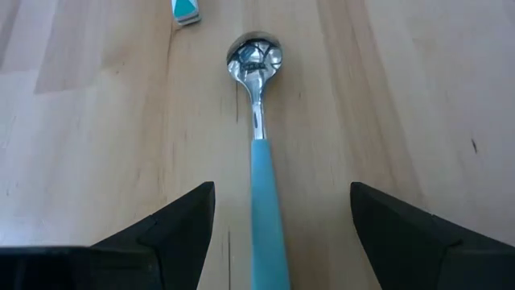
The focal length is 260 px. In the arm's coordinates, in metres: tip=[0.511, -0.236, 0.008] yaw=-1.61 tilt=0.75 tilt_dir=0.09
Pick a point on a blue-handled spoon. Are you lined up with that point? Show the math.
Blue-handled spoon: pixel (257, 121)
Spot straight below the gripper: (284, 195)
Error right in the picture ≈ -0.011 m
Error up in the picture ≈ 0.036 m
Picture right, in the arm's axes = (cos(yaw), sin(yaw)) = (cos(-1.61), sin(-1.61)) = (-0.039, -0.999)
Picture up, in the arm's axes = (-sin(yaw), cos(yaw)) = (0.999, -0.039)
Move = error right · picture right + error up · picture up = -0.011 · (-0.039, -0.999) + 0.036 · (0.999, -0.039) = (0.036, 0.010) m
New position = tip + move = (0.511, -0.236) + (0.036, 0.010) = (0.547, -0.226) m
Distance to move = √(0.036² + 0.010²) = 0.037 m
Lined up (within 0.02 m)? 0.037 ≥ 0.02, so no
